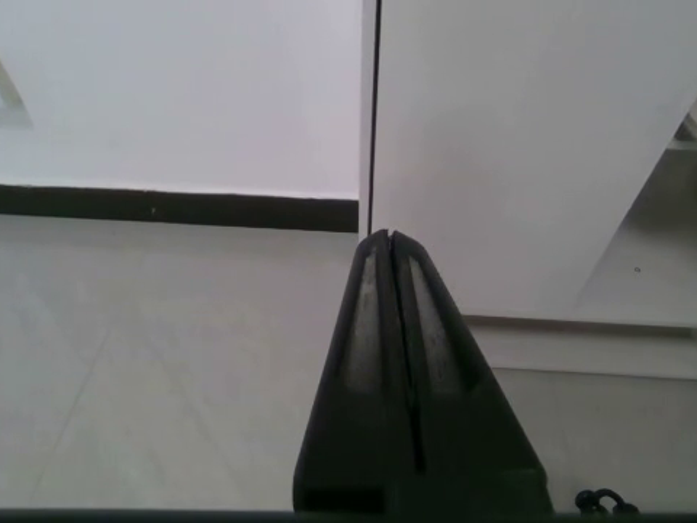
Input: From this vantage point, how far off is the spot at pixel (25, 385)? A rough figure will do.
Output: Approximately 699 mm.
Input: The spot at pixel (526, 70) or the spot at pixel (143, 268), which one's closer?
Output: The spot at pixel (526, 70).
Input: What's the z-distance of the spot at pixel (307, 58) from the camera? A rough figure will do.
Output: Approximately 668 mm.
Input: Is it the spot at pixel (492, 159) or the spot at pixel (652, 406) that's closer to the camera?
Output: The spot at pixel (492, 159).
